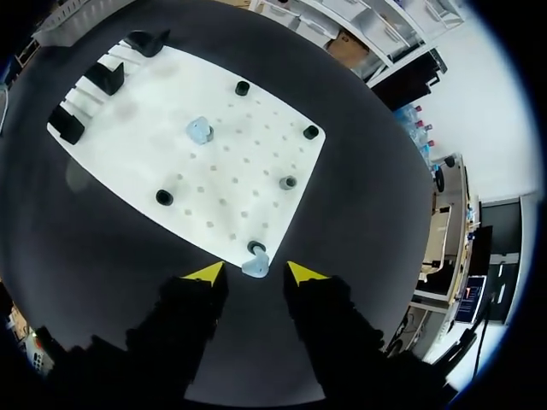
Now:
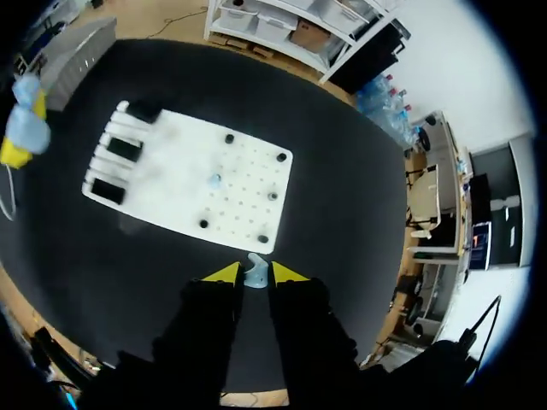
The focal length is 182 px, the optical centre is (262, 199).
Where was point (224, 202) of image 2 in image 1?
[209, 172]
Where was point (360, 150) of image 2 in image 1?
[398, 161]
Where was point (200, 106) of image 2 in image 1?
[215, 51]
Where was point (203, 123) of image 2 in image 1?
[213, 66]
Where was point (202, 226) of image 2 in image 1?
[162, 202]
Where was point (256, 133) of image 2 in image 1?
[281, 95]
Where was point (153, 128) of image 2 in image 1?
[147, 62]
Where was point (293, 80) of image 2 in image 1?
[334, 62]
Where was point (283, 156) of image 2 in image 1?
[313, 132]
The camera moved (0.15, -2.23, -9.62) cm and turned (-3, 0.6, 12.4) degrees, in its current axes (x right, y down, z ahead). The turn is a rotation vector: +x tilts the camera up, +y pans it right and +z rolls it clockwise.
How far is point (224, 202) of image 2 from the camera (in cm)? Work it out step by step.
Match in image 1: (209, 172)
Lens distortion: small
With the camera's turn undone = (209, 172) rotated by (3, -0.6, -12.4) degrees = (201, 175)
Disparity in y = 175 - 202 = -27 px
Pixels from centre = 175 - 199 = -24 px
Depth = (focal length * move down - pixels from centre * move ahead) / disparity = (182 * (-2.23) - (-24) * (-9.62)) / (-27) = (-405.86 - 230.88) / (-27) = -636.74 / (-27) = 23.6 cm
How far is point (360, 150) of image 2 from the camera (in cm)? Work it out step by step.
Match in image 1: (398, 161)
Lens distortion: too large to triangulate
Estimated depth: about 33.6 cm
